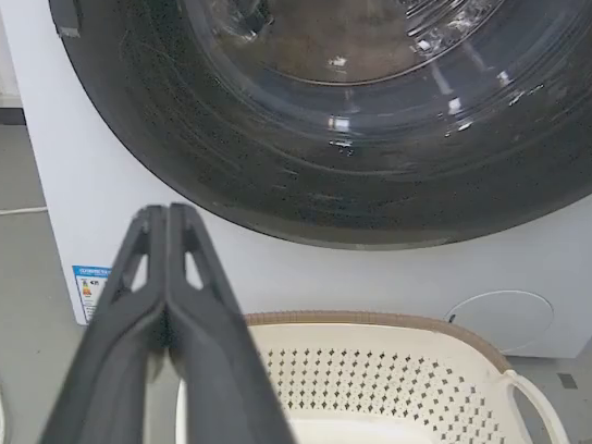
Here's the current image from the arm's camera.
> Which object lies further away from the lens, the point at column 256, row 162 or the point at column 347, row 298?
the point at column 347, row 298
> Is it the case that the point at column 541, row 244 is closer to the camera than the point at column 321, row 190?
no
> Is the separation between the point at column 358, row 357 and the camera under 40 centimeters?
no
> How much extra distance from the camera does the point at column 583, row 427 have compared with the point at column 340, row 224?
18.2 centimeters
